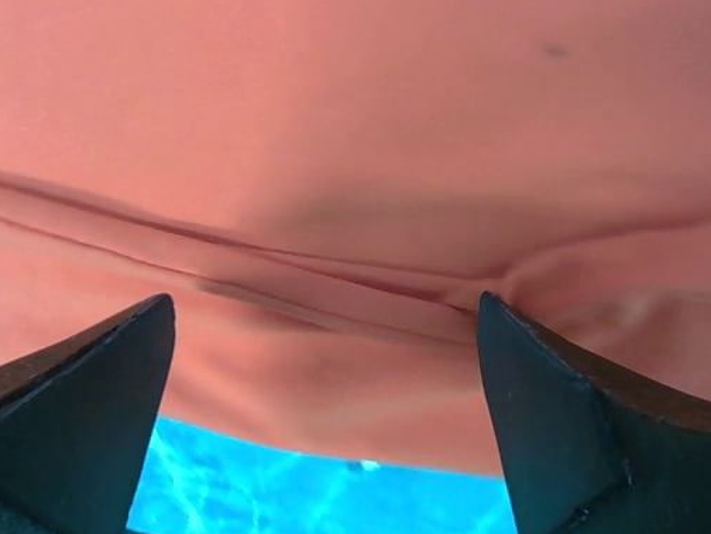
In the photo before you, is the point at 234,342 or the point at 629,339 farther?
the point at 234,342

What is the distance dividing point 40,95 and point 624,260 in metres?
0.176

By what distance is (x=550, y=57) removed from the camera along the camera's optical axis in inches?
5.03

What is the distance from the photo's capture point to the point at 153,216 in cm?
17.6

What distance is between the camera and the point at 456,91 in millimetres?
136

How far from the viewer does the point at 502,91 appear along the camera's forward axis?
0.438 ft

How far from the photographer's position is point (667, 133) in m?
0.129

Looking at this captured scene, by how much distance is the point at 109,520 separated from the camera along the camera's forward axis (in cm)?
11.0

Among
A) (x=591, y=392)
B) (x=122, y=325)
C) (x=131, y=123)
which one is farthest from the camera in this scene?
(x=131, y=123)

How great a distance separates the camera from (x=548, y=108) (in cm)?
13.3

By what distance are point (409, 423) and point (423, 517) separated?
0.150 ft

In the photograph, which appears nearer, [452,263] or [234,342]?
[452,263]

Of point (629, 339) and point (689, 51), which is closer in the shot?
point (689, 51)

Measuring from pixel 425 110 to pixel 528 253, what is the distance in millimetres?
47

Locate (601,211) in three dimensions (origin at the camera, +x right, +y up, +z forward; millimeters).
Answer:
(62, 14, 140)

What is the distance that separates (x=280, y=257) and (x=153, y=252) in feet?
0.149

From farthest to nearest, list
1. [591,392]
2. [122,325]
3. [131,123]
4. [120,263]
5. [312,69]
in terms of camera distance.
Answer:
[120,263], [131,123], [312,69], [122,325], [591,392]

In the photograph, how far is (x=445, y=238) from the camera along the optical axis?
154mm

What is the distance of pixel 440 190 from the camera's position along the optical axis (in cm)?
14.8

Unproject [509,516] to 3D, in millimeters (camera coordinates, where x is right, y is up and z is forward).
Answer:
(53, -85, 193)

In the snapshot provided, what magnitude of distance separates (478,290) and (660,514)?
0.311 ft

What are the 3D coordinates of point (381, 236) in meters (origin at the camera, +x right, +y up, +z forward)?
(0.007, 0.009, 0.158)

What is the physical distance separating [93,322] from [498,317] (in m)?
0.149
